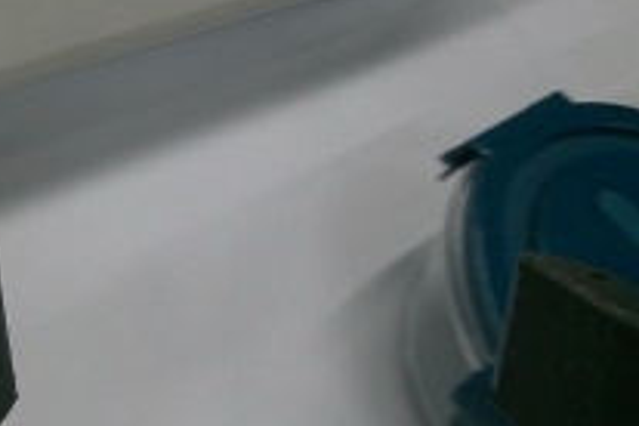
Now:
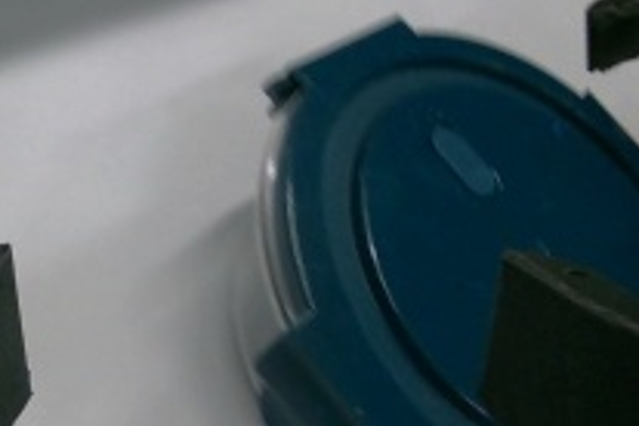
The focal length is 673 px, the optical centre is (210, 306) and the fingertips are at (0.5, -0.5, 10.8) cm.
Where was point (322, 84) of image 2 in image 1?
[500, 153]
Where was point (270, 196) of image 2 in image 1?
[458, 250]
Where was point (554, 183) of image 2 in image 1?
out of view
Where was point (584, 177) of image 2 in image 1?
out of view
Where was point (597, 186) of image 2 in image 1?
out of view
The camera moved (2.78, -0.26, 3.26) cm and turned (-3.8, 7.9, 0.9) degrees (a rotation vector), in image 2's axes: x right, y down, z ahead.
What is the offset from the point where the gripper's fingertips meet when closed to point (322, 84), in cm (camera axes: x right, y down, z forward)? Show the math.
Match in image 1: (500, 153)
Lens distortion: small
Without the rotation = (500, 153) rotated by (3.8, -7.9, -0.9) degrees = (397, 110)
Shift in x = 397 - 322 = 75 px
Pixels from centre = 397 - 210 = 187 px
Depth = (focal length * move right - pixels from centre * move ahead) / shift = (673 * 2.78 - 187 * 3.26) / 75 = (1870.94 - 609.62) / 75 = 1261.32 / 75 = 16.8 cm
Right of the camera = (x - centre x) * depth / focal length = (322 - 210) * 16.8 / 673 = 2.8 cm
Down from the camera = (y - centre y) * depth / focal length = (84 - 306) * 16.8 / 673 = -5.5 cm
Offset = (right, down, depth) - fingertips = (2.8, -5.5, 16.8) - (0.5, -0.5, 10.8) = (2.3, -5.0, 6.0) cm
Between the fingers? no
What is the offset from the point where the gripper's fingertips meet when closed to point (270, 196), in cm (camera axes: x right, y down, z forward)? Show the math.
Match in image 1: (458, 250)
Lens distortion: small
Without the rotation = (458, 250) rotated by (3.8, -7.9, -0.9) degrees = (357, 205)
Shift in x = 357 - 270 = 87 px
Pixels from centre = 357 - 210 = 147 px
Depth = (focal length * move right - pixels from centre * move ahead) / shift = (673 * 2.78 - 147 * 3.26) / 87 = (1870.94 - 479.22) / 87 = 1391.72 / 87 = 16.0 cm
Right of the camera = (x - centre x) * depth / focal length = (270 - 210) * 16.0 / 673 = 1.4 cm
Down from the camera = (y - centre y) * depth / focal length = (196 - 306) * 16.0 / 673 = -2.6 cm
Offset = (right, down, depth) - fingertips = (1.4, -2.6, 16.0) - (0.5, -0.5, 10.8) = (0.9, -2.1, 5.2) cm
Between the fingers? no
